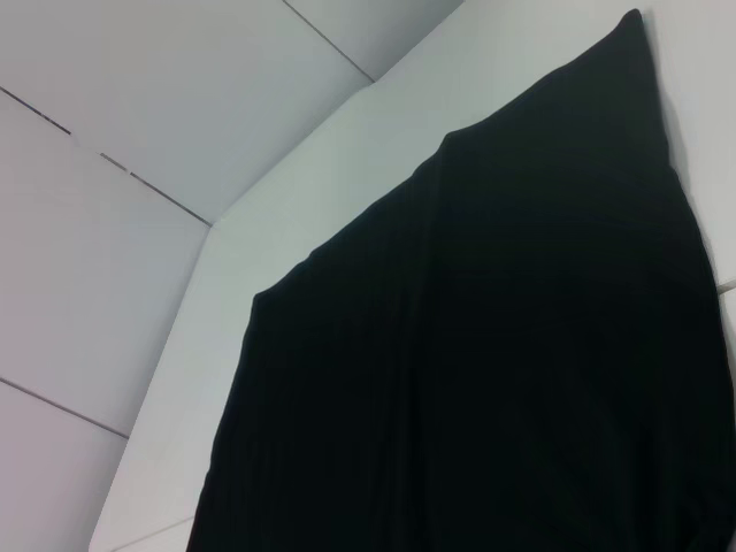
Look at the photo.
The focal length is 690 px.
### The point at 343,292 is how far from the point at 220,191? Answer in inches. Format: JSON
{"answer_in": 22.3}

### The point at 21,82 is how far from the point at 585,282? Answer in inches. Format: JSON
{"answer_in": 35.9}

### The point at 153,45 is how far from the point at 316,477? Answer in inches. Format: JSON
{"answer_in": 25.7}

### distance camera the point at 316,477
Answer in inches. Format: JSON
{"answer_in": 21.6}

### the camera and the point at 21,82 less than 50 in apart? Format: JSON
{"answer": true}

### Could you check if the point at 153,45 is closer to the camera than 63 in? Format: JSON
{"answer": true}

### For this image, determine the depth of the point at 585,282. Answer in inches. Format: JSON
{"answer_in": 16.8}

